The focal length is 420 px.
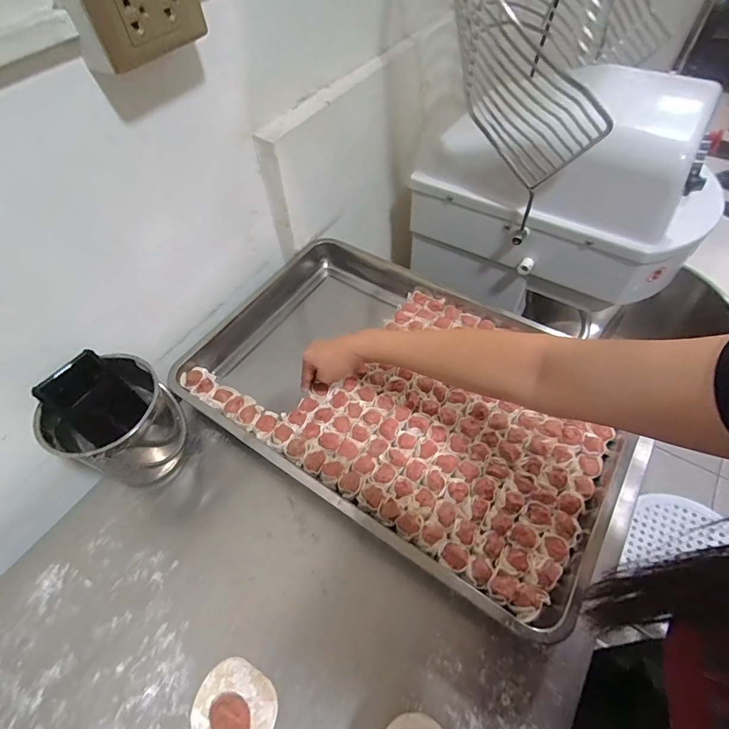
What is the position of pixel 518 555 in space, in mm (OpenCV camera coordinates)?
(172, 213, 465)

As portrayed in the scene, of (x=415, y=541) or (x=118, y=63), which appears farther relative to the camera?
(x=415, y=541)

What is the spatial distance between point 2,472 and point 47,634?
18.9 cm

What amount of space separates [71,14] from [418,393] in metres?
0.531

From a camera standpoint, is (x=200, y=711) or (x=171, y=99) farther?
(x=171, y=99)

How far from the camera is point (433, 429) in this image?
556mm

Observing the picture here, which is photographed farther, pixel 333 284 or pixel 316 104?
pixel 333 284

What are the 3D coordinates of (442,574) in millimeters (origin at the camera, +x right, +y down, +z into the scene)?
(83, 224, 443)

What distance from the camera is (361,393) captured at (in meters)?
0.600

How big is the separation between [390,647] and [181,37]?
2.170 ft

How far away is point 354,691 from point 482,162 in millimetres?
808

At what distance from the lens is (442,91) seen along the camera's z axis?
98.5 cm

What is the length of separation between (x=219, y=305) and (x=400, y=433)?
13.99 inches

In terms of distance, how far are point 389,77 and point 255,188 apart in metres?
0.350

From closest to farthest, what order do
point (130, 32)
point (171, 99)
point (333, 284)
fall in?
point (130, 32) → point (171, 99) → point (333, 284)

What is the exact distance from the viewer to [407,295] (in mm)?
701

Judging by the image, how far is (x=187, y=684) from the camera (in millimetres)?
431

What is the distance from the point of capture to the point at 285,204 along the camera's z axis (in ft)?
2.208

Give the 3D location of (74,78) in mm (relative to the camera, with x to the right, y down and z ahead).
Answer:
(-294, -290, 421)

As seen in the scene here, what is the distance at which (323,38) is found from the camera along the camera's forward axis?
2.125ft

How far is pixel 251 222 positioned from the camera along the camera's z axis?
666 mm

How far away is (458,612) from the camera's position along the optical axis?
0.468 m

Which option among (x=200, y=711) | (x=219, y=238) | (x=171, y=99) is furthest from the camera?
(x=219, y=238)
